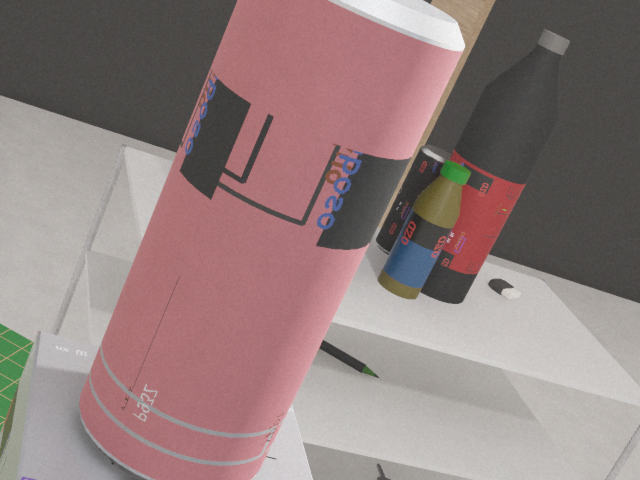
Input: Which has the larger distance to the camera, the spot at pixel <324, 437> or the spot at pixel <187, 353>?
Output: spot at pixel <324, 437>
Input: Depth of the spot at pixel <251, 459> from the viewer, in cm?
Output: 26
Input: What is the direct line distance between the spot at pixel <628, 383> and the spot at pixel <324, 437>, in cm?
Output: 36
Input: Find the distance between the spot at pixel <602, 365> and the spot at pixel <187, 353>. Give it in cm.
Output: 98
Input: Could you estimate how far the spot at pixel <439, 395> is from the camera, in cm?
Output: 122
